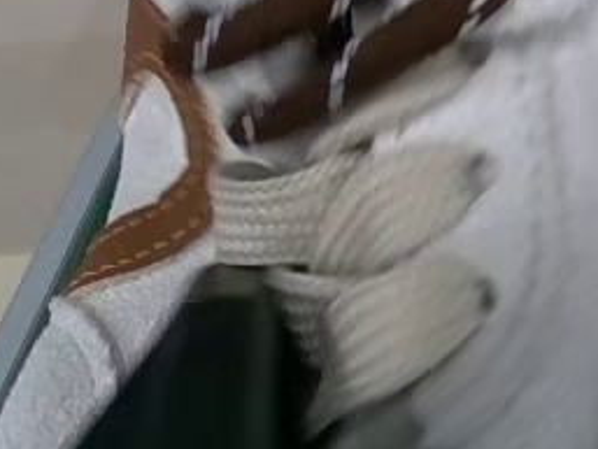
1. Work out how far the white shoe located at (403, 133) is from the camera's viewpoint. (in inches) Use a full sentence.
From where the picture was taken, the white shoe located at (403, 133) is about 3 inches away.
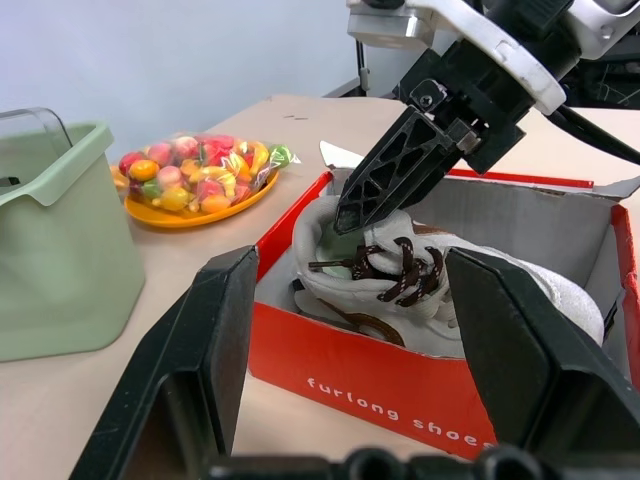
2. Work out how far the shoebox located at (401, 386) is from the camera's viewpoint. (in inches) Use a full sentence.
From where the picture was taken, the shoebox located at (401, 386) is about 7 inches away.
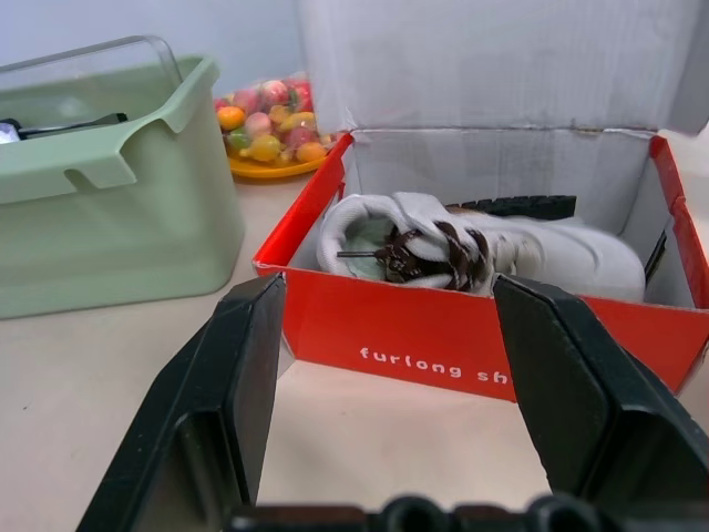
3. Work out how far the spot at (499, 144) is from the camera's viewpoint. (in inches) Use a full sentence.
From where the picture was taken, the spot at (499, 144) is about 11 inches away.
